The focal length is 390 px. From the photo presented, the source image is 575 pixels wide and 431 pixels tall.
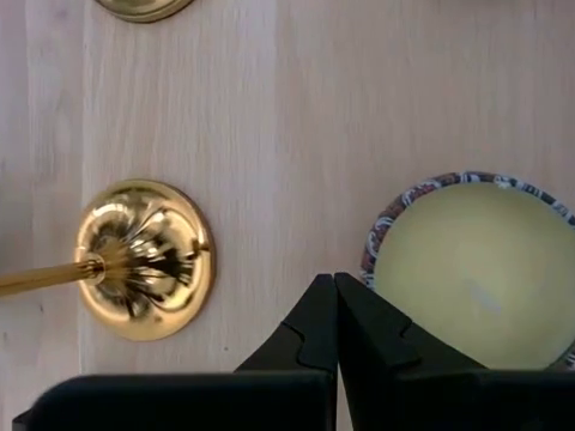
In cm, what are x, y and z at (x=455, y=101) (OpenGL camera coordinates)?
(5.8, 4.0, -13.4)

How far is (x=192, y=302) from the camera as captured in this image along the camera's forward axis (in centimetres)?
15.3

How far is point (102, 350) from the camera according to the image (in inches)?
6.71

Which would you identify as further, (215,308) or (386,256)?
(215,308)

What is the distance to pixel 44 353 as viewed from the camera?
1.176ft

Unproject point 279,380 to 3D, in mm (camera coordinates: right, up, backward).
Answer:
(-1, -15, -36)

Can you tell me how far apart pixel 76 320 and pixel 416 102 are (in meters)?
0.34

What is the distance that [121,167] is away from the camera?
168mm

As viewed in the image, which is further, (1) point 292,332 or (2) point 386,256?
(2) point 386,256

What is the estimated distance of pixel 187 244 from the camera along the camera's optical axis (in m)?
0.15

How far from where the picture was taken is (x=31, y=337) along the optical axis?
1.187 feet

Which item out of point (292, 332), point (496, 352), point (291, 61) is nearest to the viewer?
point (292, 332)

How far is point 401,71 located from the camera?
138 millimetres

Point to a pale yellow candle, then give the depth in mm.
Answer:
[482, 268], 126 mm

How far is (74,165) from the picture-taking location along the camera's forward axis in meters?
0.35

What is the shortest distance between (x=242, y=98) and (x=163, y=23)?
4.9 cm

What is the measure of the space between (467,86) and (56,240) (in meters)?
0.36

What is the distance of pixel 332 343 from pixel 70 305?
0.35 meters
